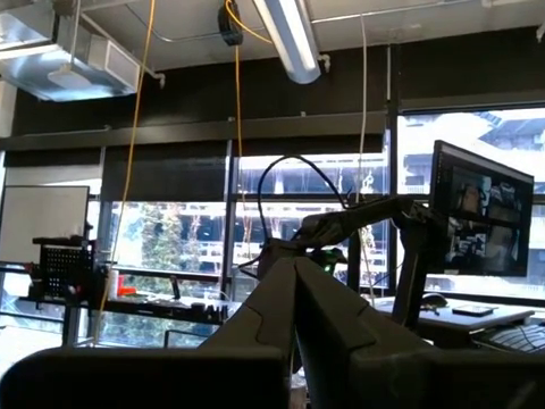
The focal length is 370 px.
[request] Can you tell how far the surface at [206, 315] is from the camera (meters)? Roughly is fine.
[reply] 2.1 m
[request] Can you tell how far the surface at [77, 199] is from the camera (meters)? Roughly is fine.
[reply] 3.0 m
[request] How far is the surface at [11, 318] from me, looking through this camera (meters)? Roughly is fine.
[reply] 3.5 m
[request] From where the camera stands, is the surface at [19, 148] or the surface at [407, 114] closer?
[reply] The surface at [407, 114]
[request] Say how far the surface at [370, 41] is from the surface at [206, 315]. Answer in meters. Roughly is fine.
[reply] 2.5 m
